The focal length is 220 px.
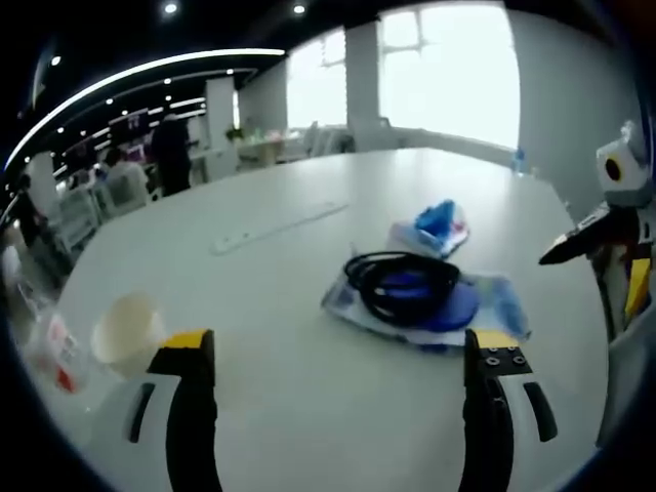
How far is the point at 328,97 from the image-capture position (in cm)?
302.6

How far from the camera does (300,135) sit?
2.97 m

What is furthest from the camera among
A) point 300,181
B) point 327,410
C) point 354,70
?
point 354,70

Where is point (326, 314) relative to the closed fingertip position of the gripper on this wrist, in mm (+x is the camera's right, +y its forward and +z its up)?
(-8, 84, -23)

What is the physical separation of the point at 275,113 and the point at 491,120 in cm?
423.8

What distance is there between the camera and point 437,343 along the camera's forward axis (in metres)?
0.15

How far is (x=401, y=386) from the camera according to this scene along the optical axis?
136 mm

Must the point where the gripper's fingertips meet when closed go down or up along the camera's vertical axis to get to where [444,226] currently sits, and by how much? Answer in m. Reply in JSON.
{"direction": "up", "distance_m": 0.074}

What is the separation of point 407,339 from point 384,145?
1564 mm

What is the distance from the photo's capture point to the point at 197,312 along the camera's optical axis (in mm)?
200

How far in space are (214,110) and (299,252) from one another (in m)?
5.54

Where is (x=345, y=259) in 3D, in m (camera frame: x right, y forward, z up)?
(0.012, 0.289, -0.026)

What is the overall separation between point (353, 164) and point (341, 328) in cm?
81.2

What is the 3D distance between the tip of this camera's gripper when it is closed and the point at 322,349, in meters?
0.07

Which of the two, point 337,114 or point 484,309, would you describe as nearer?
point 484,309

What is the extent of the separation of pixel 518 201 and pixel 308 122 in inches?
150.08

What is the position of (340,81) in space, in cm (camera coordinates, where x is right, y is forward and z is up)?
(6.2, 272.4, 245.4)

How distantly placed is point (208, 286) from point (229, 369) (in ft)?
0.42

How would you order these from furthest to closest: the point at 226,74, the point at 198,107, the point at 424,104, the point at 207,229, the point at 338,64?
the point at 198,107 > the point at 226,74 > the point at 338,64 > the point at 424,104 > the point at 207,229

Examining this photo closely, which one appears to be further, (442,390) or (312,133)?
(312,133)

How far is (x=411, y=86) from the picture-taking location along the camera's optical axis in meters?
1.98

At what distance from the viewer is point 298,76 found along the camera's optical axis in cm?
325.5

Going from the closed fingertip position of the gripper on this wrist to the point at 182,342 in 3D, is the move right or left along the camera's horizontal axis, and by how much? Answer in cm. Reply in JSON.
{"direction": "left", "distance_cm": 7.2}

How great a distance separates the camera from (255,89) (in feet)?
14.05

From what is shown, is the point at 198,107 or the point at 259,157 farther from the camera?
the point at 198,107

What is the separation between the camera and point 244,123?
201.83 inches

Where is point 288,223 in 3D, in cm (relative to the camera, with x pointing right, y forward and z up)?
(-8.8, 38.8, 2.9)
